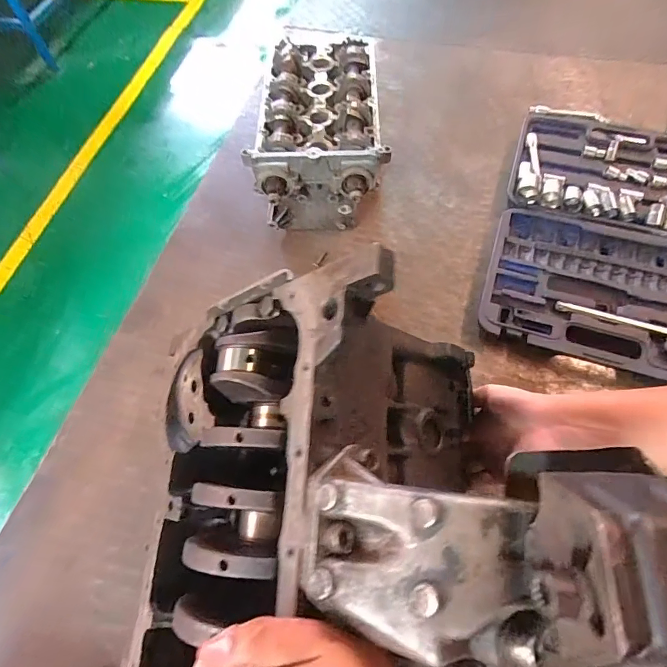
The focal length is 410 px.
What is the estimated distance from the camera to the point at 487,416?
485 millimetres

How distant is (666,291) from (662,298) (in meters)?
0.021

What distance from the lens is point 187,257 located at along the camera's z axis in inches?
31.29

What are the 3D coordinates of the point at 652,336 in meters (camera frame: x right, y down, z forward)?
(0.501, 0.004, 0.647)

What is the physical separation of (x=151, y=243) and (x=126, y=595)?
1.484 metres

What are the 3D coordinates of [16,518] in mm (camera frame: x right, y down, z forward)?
(-446, 261, 581)

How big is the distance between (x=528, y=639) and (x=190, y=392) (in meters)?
0.360

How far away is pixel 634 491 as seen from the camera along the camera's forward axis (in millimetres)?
206

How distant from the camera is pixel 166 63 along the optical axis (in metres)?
2.000

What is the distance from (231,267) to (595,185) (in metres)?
0.713

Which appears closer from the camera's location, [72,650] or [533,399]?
[533,399]

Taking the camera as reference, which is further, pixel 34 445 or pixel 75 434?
pixel 34 445

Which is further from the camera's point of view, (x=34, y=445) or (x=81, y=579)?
(x=34, y=445)

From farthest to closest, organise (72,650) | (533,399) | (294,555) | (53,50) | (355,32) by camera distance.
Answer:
(53,50) > (355,32) > (72,650) > (533,399) > (294,555)

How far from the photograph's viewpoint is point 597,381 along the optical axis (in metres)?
0.670

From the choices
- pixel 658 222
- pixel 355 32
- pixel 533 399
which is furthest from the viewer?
pixel 355 32

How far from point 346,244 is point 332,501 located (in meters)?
0.650

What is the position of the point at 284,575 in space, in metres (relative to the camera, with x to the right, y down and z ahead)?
(-0.030, 0.145, 0.247)

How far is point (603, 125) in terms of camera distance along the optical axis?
857mm

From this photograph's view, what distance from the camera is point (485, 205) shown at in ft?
2.803

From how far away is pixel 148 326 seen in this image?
730mm

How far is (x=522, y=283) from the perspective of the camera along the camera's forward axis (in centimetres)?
71.5

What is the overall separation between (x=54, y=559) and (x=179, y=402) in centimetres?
33.3
